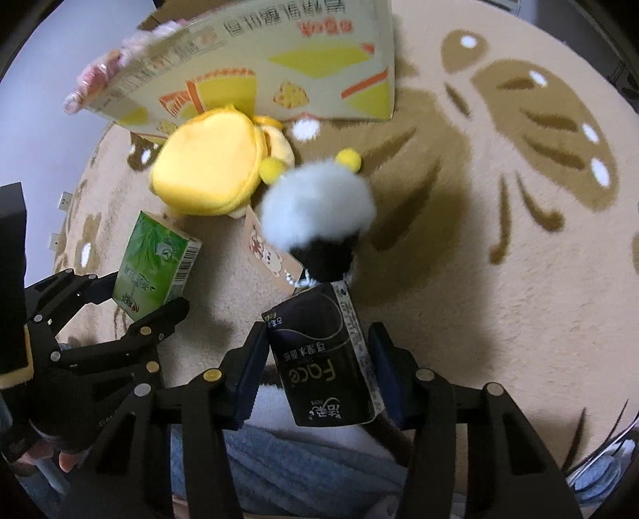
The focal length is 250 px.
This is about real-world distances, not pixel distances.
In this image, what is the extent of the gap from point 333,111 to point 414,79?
75mm

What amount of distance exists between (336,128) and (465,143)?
3.51 inches

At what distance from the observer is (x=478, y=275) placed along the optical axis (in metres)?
0.119

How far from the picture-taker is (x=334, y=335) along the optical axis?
0.097m

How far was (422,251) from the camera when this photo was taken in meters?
0.132

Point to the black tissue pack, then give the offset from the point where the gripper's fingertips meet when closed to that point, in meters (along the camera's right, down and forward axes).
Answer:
[324, 359], offset (0.001, 0.003, -0.032)

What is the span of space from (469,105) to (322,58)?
4.40 inches

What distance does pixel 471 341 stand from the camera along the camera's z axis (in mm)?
117

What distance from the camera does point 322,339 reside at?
3.90 inches

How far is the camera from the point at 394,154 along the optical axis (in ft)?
0.461

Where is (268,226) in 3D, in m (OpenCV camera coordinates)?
(-0.024, -0.019, 0.119)

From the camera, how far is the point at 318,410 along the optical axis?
9.7 centimetres

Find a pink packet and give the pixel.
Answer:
(100, 88)

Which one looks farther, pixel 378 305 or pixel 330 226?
pixel 378 305

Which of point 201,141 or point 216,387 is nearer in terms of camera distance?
point 216,387

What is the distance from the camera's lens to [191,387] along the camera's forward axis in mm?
64

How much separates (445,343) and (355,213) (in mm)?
88

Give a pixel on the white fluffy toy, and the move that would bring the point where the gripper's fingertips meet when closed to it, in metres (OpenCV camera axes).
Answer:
(320, 208), offset (0.000, -0.062, -0.022)

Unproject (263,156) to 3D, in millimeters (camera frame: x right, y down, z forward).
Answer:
(-33, -65, 135)

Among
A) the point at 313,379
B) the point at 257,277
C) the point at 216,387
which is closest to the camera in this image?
the point at 216,387
